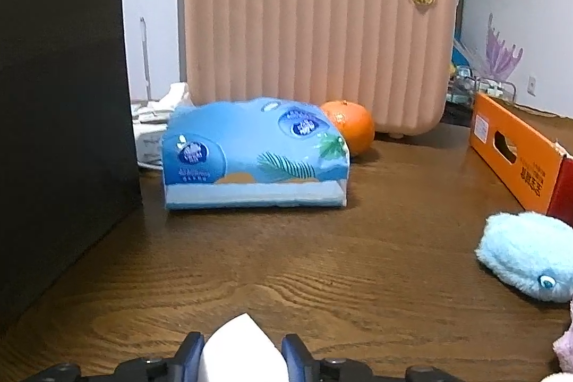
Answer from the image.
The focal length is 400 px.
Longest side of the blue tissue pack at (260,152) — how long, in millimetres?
130 millimetres.
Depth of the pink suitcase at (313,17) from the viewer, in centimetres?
36.4 centimetres.
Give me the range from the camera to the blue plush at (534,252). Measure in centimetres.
19.5 centimetres.
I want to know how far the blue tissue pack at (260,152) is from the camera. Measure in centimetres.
26.4 centimetres.
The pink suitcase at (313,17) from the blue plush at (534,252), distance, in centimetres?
31.4 centimetres.
